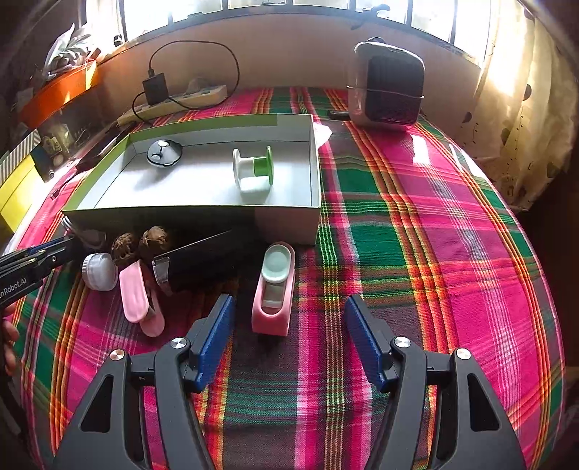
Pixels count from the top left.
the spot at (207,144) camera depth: 24cm.
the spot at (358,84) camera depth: 23cm.
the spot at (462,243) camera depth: 15cm.
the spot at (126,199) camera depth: 18cm.
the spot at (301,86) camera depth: 43cm.
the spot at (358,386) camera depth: 10cm.
